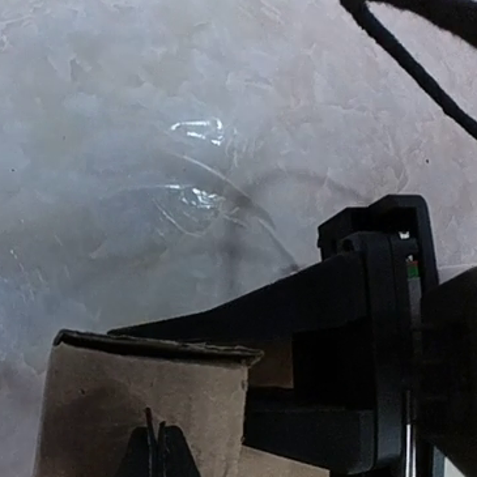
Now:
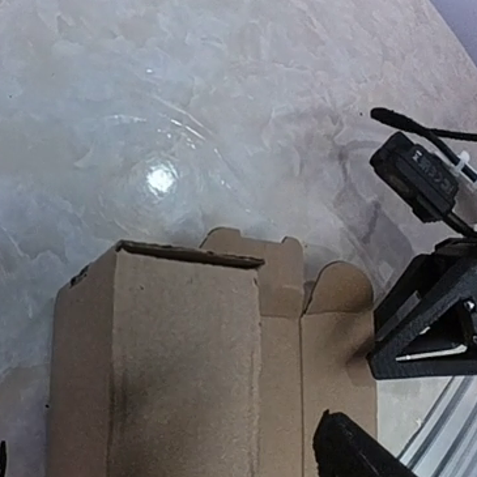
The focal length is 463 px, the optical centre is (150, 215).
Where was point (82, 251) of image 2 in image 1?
hidden
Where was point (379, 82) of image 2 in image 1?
[446, 119]
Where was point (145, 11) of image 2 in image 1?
[178, 47]
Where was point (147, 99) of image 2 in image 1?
[179, 165]
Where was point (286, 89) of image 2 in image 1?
[344, 138]
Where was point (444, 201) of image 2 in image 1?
moved
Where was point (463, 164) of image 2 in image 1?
moved
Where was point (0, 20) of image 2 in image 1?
[2, 69]
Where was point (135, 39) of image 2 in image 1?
[165, 86]
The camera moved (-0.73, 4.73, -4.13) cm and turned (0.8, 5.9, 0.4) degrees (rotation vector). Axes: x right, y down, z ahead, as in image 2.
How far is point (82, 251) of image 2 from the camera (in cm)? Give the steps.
Same point in image 1: hidden, so can't triangulate
Estimated depth ≈ 22.6 cm
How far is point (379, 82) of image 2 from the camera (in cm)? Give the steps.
Same point in image 1: (446, 119)
Lens distortion: too large to triangulate
Estimated depth ≈ 37.4 cm
